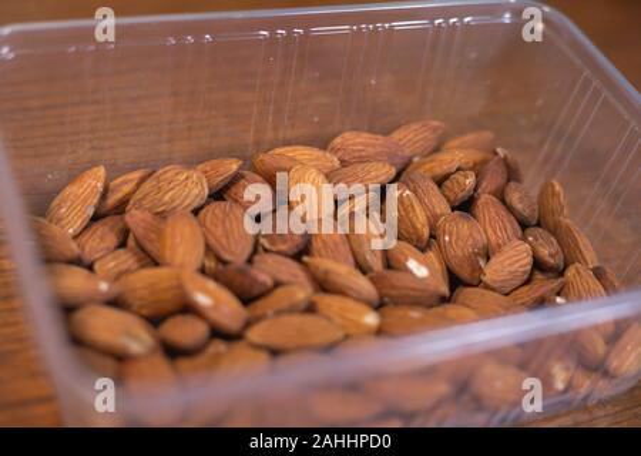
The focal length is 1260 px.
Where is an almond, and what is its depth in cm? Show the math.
Position in the image: (294, 332)
Edges: (245, 334), (344, 332)
Size in the image = sqrt((344 - 245)**2 + (334 - 332)**2) = 99 px
Physical size ~ 2.3 cm
Depth = focal length * physical size / size in the image = 1260 * 2.3 / 99 = 29.3 cm
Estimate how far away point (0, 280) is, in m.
0.330
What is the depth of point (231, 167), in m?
0.350
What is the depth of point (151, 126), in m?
0.370
